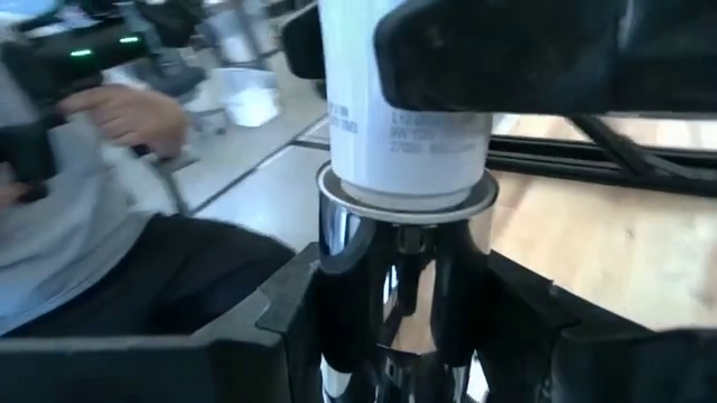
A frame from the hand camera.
The socket at <406, 284> — depth? I need it in m. -> 0.07 m
How far from the point at <213, 118> is the socket at <406, 284>? I need it in m. -> 3.40 m
How much is the distance from the point at <317, 144> to the point at <214, 74>? I need it in m. -> 1.25 m
From the camera's point of view, is the point at <317, 144> or the point at <469, 138> farther away? -> The point at <317, 144>
Could you estimate how much farther the point at <309, 215> is from the camera than the point at <407, 331>? I need it in m. -> 1.73 m
How far from the camera would you say the point at <213, 118> is? I need it in m. -> 3.15 m
Along the viewing direction, how far away is the point at <214, 74>? I need it in m. -> 2.97 m
